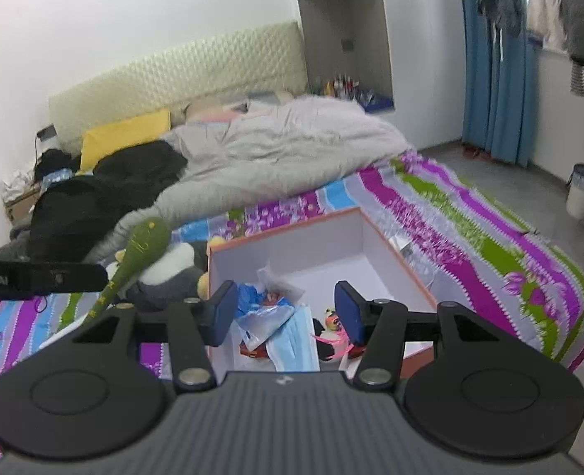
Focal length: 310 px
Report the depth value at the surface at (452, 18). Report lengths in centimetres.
about 155.3 cm
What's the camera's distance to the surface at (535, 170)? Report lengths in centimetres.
about 173.3 cm
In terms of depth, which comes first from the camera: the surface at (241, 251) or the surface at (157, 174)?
the surface at (241, 251)
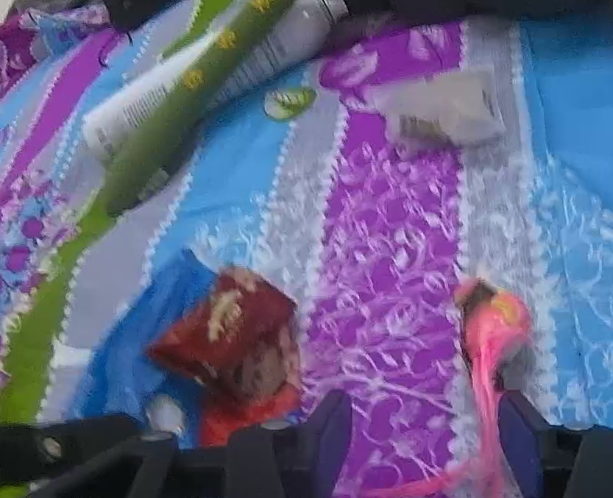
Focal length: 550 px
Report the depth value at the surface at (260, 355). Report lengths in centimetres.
about 25.6 cm
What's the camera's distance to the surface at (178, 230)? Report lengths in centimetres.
about 36.1 cm
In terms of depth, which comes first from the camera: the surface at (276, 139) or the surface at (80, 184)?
the surface at (276, 139)
